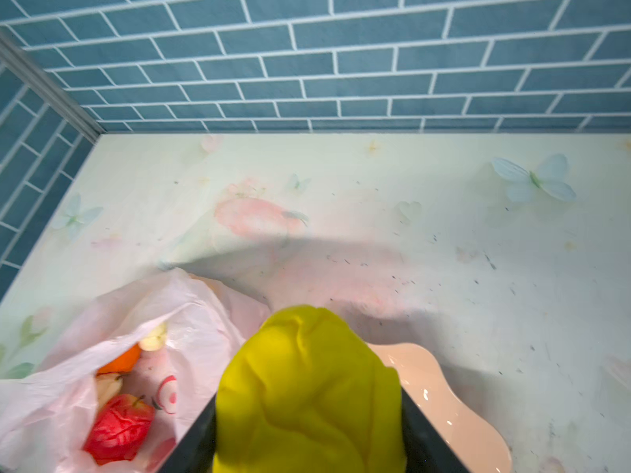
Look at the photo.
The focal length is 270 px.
Operator: So how far away from us is the spot at pixel (369, 259) in this picture in cm? Format: JSON
Robot: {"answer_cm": 41.1}
Operator: Compared with the spot at pixel (619, 181), is the spot at pixel (403, 447) farther from the camera? Format: JSON
Robot: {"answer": false}
Operator: I wonder if the spot at pixel (175, 198) is further away from the camera than the spot at pixel (212, 455). Format: JSON
Robot: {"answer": true}
Operator: Find the real distance, not the image one, between the spot at pixel (397, 162) and the spot at pixel (175, 198). Measure in cm. Format: JSON
Robot: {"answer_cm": 43.2}
Operator: From where this photo was taken, how far away is the spot at pixel (562, 101) in cm? Format: JSON
Robot: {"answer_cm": 45.1}
Operator: Looking at this photo, what's the depth of the spot at pixel (397, 162) in cm? Format: JSON
Robot: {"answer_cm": 48.4}
